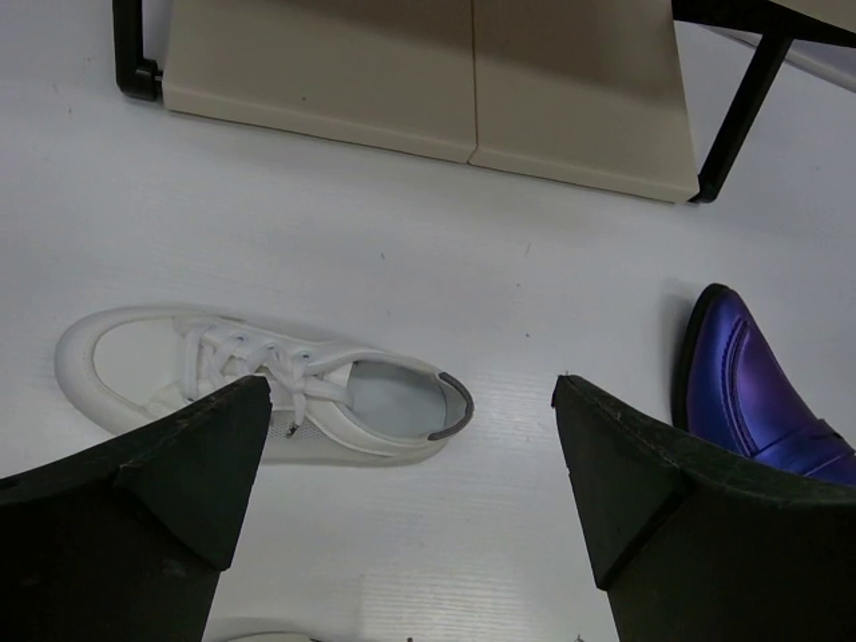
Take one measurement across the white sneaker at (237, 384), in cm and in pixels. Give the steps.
True size ~ 23.0 cm
Opposite edges: (56, 351), (464, 427)
Size in the image = sqrt((464 - 56)**2 + (427 - 351)**2) = 415 px
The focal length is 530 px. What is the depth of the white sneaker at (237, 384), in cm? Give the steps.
Distance from the camera = focal length * true size / size in the image = 530 * 23.0 / 415 = 29.4 cm
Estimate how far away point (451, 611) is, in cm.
35.7
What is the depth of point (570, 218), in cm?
46.5
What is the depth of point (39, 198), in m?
0.331
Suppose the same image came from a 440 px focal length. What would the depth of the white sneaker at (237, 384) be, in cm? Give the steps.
Distance from the camera = focal length * true size / size in the image = 440 * 23.0 / 415 = 24.4 cm
